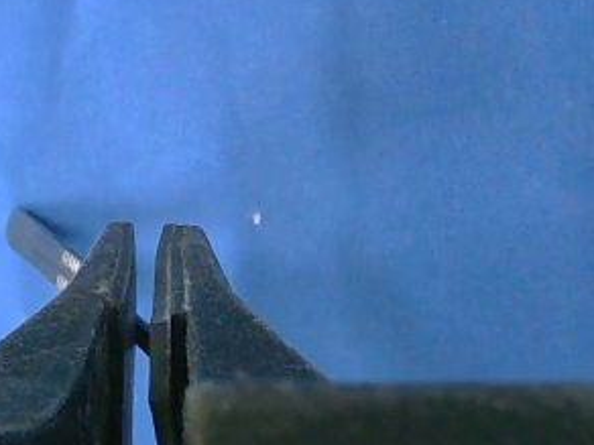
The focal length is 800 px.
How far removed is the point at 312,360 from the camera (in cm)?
20.0

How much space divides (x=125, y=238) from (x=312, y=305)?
0.077m

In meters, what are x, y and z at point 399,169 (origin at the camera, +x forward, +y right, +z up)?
(0.182, 0.022, 0.012)

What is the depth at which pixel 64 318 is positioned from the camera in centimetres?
9.6

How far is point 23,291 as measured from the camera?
0.246m

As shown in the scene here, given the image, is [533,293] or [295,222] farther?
[295,222]

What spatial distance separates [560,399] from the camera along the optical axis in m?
0.037

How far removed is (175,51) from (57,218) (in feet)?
0.217

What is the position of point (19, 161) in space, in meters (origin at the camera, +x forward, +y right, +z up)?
(0.236, -0.085, 0.018)

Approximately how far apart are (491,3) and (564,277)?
58mm

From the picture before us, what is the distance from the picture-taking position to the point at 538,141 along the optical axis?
0.552ft

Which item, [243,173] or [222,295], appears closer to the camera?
[222,295]

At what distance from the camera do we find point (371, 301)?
0.190 m

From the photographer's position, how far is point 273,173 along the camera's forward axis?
0.641 feet

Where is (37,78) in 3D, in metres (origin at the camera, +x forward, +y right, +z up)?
(0.226, -0.076, 0.042)

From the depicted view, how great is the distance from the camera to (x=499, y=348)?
0.590 feet

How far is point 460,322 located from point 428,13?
6.7 cm

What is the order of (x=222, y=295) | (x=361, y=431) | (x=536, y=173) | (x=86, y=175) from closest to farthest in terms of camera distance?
(x=361, y=431)
(x=222, y=295)
(x=536, y=173)
(x=86, y=175)

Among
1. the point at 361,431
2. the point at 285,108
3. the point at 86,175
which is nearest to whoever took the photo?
the point at 361,431

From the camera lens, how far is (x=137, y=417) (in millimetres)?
40

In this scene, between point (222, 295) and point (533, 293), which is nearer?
point (222, 295)

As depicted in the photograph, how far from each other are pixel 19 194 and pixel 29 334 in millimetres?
159
